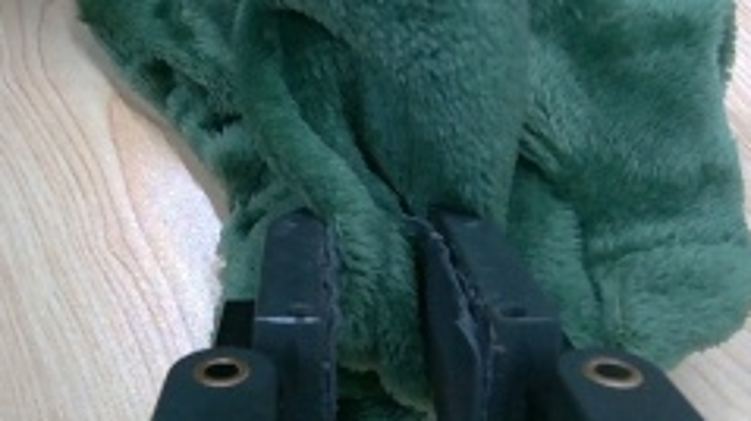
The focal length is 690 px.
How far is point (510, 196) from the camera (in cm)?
11.8
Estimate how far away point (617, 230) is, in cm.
11.4
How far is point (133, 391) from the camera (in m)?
0.146
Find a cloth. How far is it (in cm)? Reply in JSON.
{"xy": [438, 48], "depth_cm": 9.5}
